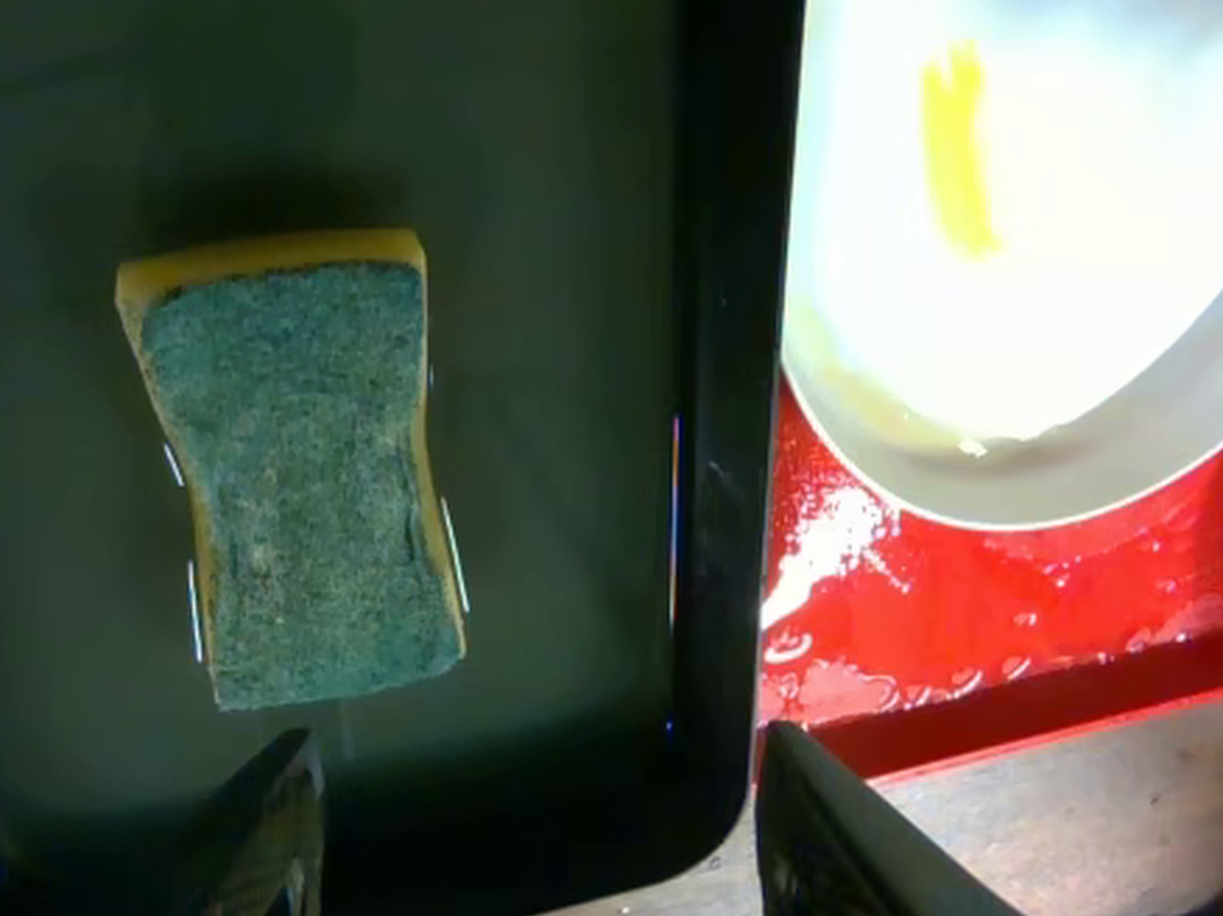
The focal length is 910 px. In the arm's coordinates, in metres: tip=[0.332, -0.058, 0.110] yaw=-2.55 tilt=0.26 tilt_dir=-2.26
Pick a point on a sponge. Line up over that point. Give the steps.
Sponge: pixel (308, 481)
Where the gripper would land: (423, 449)
Error right in the image ≈ -0.022 m
Error up in the image ≈ -0.003 m
Image right, in the arm's axes = (cos(yaw), sin(yaw)) = (cos(-2.55), sin(-2.55)) = (-0.830, -0.558)
Image up, in the arm's axes = (-sin(yaw), cos(yaw)) = (0.558, -0.830)
Move = error right · image right + error up · image up = -0.022 · (-0.830, -0.558) + (-0.003) · (0.558, -0.830) = (0.017, 0.015) m
Goal = tip + move = (0.332, -0.058) + (0.017, 0.015) = (0.349, -0.043) m
Length of the move = √(0.017² + 0.015²) = 0.023 m
Lined up before the move (within 0.02 m)? 0.023 ≥ 0.02, so no
